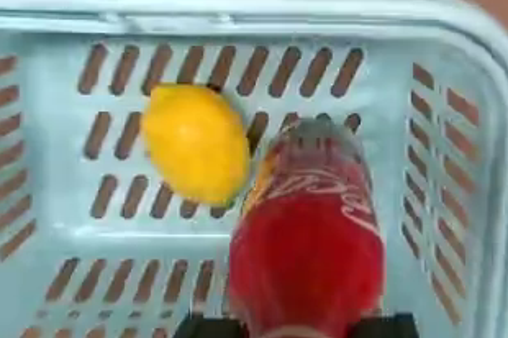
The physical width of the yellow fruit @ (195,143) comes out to 65 millimeters.
